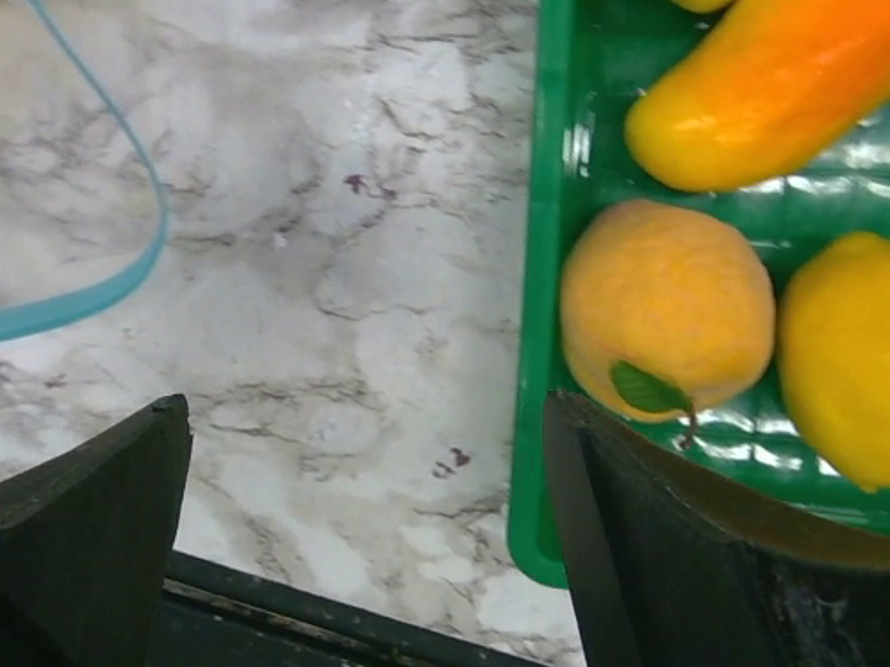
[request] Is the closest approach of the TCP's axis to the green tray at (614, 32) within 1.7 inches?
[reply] nope
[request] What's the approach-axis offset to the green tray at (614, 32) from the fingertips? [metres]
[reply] 0.189
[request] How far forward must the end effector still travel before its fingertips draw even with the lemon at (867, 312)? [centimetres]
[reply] 6.9
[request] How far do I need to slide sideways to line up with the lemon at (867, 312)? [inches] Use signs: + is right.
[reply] +6.4
